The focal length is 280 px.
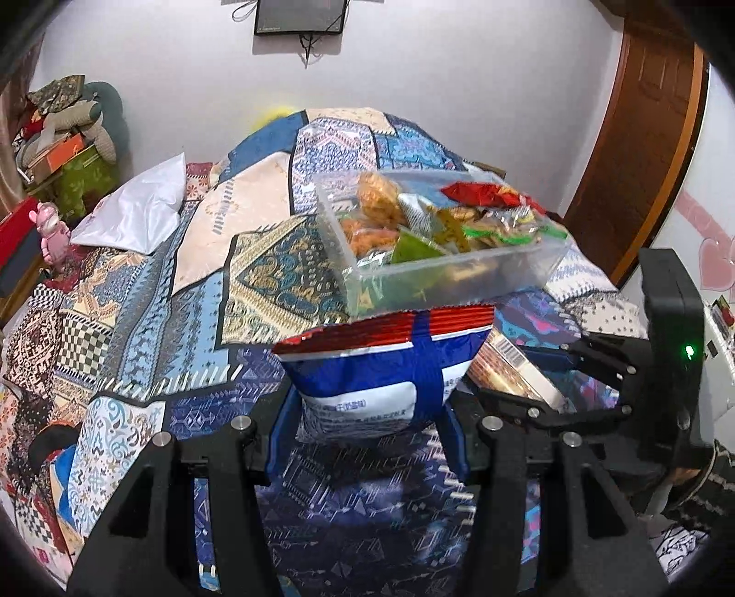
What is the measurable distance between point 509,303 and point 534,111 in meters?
1.78

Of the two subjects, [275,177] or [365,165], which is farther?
[365,165]

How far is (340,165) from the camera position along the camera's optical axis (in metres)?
0.50

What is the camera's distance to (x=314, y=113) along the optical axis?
0.56m

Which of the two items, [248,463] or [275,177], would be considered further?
[275,177]

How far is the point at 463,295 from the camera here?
0.26 metres

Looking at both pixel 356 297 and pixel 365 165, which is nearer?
pixel 356 297

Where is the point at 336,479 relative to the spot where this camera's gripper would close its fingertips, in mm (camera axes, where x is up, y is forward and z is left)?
(-77, 16, 20)

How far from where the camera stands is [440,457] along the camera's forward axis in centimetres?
15.8

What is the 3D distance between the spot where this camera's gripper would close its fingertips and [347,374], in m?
0.05

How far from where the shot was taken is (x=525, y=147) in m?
1.47

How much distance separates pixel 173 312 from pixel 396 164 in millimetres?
478

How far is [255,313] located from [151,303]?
161 mm

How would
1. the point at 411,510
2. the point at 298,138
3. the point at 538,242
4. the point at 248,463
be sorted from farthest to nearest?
the point at 298,138
the point at 538,242
the point at 411,510
the point at 248,463

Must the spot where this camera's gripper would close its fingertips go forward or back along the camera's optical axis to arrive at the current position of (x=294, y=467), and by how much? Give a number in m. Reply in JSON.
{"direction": "forward", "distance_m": 0.021}

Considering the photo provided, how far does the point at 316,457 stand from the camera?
0.15m

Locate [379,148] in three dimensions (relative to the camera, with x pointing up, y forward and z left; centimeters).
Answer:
(31.0, 53.0, -2.2)

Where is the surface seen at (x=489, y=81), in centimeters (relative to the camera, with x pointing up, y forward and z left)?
(120.0, 112.8, -67.1)

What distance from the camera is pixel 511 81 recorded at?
111.8 cm

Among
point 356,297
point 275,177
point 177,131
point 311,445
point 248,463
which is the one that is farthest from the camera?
point 177,131

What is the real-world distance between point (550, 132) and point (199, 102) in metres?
2.11

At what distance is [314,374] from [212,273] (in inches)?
9.62

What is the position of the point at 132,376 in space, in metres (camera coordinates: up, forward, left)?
(-0.075, 0.188, 0.222)

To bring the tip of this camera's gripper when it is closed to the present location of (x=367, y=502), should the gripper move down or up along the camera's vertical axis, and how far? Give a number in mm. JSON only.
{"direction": "down", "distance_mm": 87}

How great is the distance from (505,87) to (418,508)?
1.84 metres

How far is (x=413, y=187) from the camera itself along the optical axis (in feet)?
1.05

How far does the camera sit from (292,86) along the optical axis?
1.04 m
